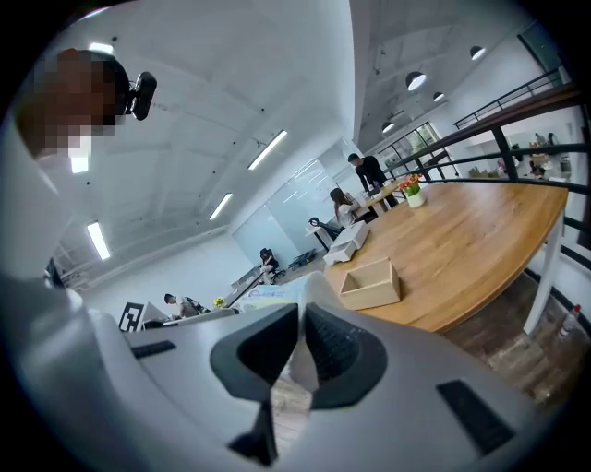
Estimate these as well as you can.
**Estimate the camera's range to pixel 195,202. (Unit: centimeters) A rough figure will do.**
399 cm

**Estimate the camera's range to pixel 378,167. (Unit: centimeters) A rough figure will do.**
220 cm

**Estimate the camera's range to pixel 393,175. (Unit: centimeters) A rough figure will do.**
250 cm

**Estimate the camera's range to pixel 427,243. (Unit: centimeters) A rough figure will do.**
41 cm

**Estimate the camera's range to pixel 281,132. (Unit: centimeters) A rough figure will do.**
244 cm

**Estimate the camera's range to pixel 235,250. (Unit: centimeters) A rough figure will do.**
505 cm

